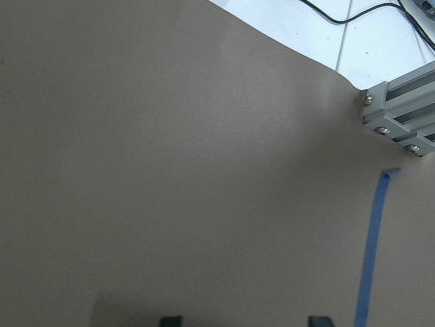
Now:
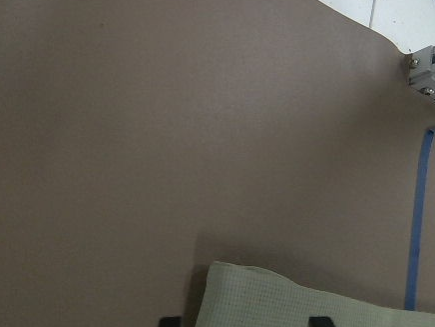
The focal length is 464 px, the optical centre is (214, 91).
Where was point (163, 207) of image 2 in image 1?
[58, 266]
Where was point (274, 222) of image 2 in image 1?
[194, 281]
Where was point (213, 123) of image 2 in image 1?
[128, 169]
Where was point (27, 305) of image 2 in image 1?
out of view
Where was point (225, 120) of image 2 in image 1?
[143, 166]
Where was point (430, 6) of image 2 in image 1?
[407, 36]
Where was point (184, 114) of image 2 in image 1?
[93, 160]
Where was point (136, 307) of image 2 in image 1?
out of view
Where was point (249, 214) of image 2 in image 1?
[164, 272]
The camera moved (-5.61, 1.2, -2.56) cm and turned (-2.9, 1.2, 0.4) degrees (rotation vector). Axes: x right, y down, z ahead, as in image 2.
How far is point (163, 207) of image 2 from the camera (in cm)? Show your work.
In image 1: (58, 266)
Lens distortion: small
Without the rotation = (58, 266) rotated by (2.9, -1.2, -0.4) degrees = (51, 242)
Shift in x = 51 - 163 = -112 px
Pixels from centre = 51 - 214 = -163 px
Depth = (focal length * move right - pixels from centre * move ahead) / shift = (464 * (-5.61) - (-163) * (-2.56)) / (-112) = (-2603.04 - 417.28) / (-112) = -3020.32 / (-112) = 27.0 cm
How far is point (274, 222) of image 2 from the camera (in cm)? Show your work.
In image 1: (194, 281)
Lens distortion: small
Without the rotation = (194, 281) rotated by (2.9, -1.2, -0.4) degrees = (186, 254)
Shift in x = 186 - 274 = -88 px
Pixels from centre = 186 - 214 = -28 px
Depth = (focal length * move right - pixels from centre * move ahead) / shift = (464 * (-5.61) - (-28) * (-2.56)) / (-88) = (-2603.04 - 71.68) / (-88) = -2674.72 / (-88) = 30.4 cm
